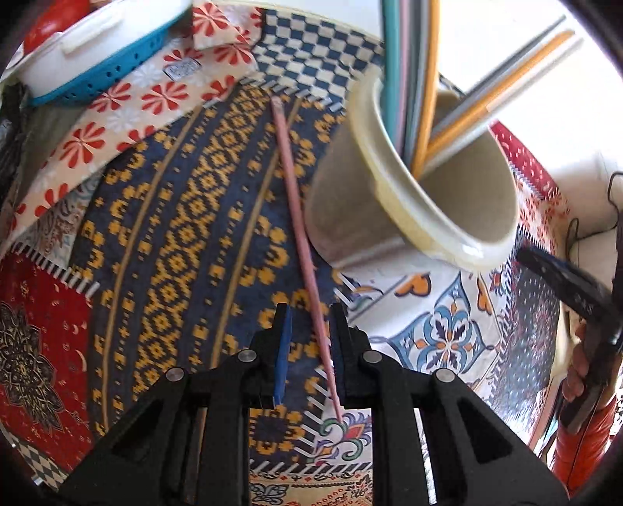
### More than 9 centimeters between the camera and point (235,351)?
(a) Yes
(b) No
(a)

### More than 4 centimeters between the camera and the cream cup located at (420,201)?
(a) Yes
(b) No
(a)

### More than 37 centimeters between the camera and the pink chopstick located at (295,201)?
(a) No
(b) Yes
(a)

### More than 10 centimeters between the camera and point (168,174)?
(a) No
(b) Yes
(b)

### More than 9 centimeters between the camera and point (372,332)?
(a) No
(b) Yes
(b)

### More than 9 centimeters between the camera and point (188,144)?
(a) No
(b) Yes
(b)

